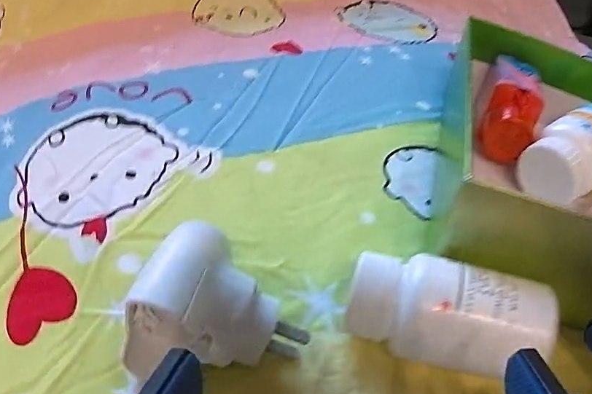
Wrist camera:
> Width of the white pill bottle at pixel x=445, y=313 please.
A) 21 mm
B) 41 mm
B
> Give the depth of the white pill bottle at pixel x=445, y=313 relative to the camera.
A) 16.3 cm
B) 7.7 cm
A
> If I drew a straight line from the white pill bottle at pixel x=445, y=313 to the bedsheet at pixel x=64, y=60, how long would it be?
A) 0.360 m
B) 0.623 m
A
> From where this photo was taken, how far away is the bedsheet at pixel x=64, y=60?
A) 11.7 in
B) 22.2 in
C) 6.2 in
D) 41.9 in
A
